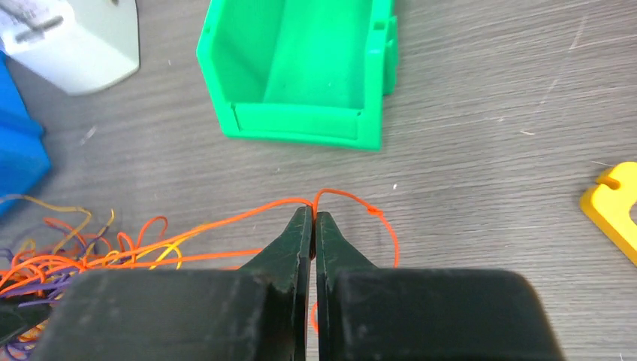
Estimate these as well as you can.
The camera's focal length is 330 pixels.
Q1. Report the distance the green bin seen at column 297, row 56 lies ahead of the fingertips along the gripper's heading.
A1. 17.9 cm more.

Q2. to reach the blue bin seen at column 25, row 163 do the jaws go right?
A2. no

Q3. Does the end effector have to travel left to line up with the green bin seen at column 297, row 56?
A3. yes

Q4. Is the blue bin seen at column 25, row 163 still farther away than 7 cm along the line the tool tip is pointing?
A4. yes

